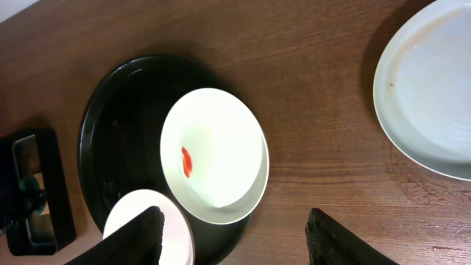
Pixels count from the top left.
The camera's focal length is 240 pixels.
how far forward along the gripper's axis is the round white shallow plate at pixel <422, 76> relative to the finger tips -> Roughly 18.7 cm.
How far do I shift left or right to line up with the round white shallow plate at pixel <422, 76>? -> 20.4 cm to the right, more or less.
